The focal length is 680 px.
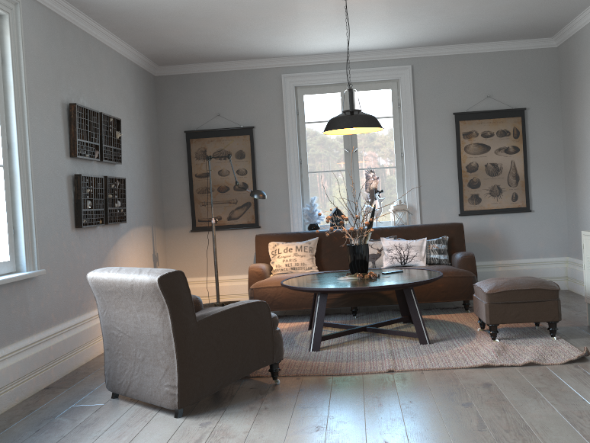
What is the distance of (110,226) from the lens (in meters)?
6.02

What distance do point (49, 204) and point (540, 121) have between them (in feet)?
16.9

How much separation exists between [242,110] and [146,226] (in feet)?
5.56

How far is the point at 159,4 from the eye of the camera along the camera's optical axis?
211 inches

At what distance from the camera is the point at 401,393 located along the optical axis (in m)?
3.80

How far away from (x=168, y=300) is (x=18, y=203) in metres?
1.49

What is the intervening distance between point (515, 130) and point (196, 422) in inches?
203

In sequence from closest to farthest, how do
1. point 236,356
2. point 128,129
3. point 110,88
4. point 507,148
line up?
point 236,356 → point 110,88 → point 128,129 → point 507,148

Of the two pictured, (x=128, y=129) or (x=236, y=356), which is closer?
(x=236, y=356)

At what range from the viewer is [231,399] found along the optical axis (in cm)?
394

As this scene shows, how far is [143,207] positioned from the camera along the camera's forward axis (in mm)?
6981

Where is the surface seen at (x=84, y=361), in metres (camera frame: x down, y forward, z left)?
(1.06, 5.19, 1.59)

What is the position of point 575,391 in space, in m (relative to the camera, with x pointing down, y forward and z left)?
(0.92, 3.61, -1.52)

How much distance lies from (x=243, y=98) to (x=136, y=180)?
1.60 meters

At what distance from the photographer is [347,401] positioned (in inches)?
147

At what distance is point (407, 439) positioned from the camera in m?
3.07

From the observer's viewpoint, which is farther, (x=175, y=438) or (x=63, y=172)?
(x=63, y=172)

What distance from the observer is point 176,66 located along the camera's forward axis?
24.8 feet

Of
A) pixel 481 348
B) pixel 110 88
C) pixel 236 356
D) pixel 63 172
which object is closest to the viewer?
pixel 236 356

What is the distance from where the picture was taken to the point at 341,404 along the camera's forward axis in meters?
3.68

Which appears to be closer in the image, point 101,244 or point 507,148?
point 101,244

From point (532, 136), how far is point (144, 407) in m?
5.26

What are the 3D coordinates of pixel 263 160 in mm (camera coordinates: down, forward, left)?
(-683, 7582, 353)
